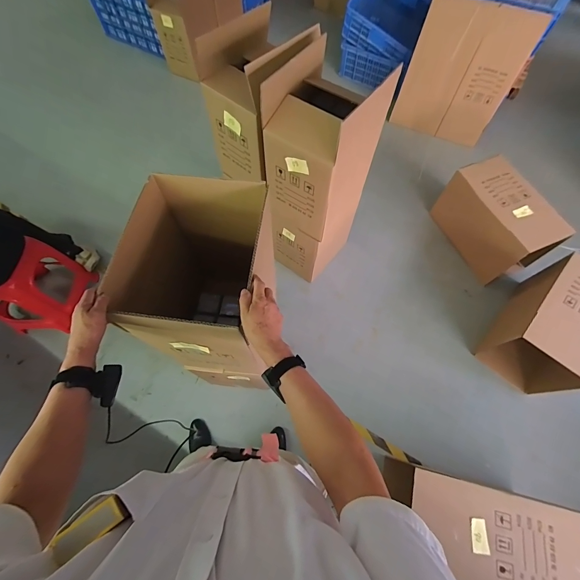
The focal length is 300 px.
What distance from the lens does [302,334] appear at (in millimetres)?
1676

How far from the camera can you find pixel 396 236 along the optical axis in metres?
1.890

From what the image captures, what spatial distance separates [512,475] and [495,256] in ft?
3.466

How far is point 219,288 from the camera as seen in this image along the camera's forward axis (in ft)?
3.540

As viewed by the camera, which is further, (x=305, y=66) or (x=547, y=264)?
(x=547, y=264)

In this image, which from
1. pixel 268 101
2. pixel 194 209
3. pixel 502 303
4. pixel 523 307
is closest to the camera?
pixel 194 209

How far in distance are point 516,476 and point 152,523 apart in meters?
1.750

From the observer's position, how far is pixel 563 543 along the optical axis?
3.201 ft

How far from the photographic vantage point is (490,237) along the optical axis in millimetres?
1578

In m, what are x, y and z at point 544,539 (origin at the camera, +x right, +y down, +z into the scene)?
(0.828, 0.812, 0.981)

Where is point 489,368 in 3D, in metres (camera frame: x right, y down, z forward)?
(1.010, 0.396, 1.528)

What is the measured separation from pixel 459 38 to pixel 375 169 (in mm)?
1011

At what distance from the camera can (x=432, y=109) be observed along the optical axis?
226.0cm

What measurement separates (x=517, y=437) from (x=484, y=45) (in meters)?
2.381

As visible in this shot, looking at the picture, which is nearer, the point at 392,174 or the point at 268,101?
the point at 268,101

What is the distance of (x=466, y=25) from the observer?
1.955 metres

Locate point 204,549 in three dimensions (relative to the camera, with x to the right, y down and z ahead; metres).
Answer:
(-0.072, 0.219, 0.255)

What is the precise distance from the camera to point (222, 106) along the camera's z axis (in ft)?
3.907

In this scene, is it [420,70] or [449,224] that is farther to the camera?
[420,70]

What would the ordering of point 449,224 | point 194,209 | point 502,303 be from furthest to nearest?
point 449,224
point 502,303
point 194,209

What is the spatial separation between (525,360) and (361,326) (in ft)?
2.569

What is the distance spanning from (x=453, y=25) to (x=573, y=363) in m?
2.186

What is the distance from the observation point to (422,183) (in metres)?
2.043
